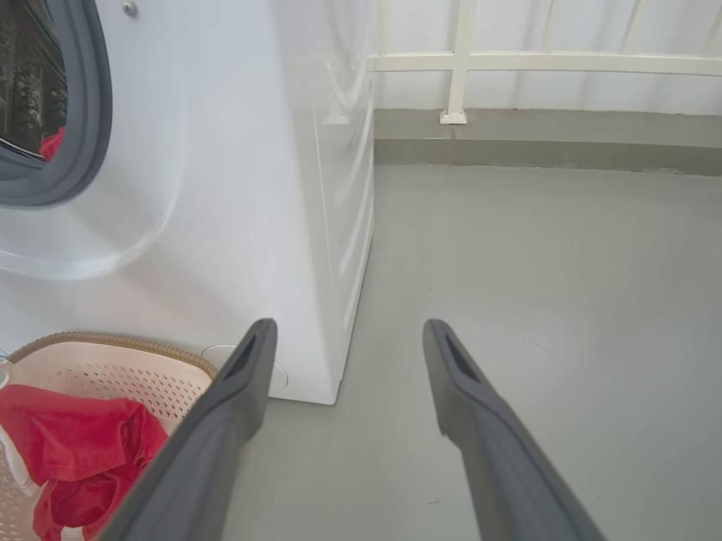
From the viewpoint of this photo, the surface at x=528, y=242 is 73.5 cm away.
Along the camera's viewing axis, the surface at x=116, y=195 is 29.9 cm out.
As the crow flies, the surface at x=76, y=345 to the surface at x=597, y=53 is 120.3 cm.
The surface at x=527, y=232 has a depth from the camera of 76.4 cm.
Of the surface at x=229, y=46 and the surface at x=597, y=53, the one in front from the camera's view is the surface at x=229, y=46.
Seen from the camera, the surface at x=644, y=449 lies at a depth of 43.0 cm.
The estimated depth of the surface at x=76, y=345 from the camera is 41.5 cm.
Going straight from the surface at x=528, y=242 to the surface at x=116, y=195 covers 68.4 cm.
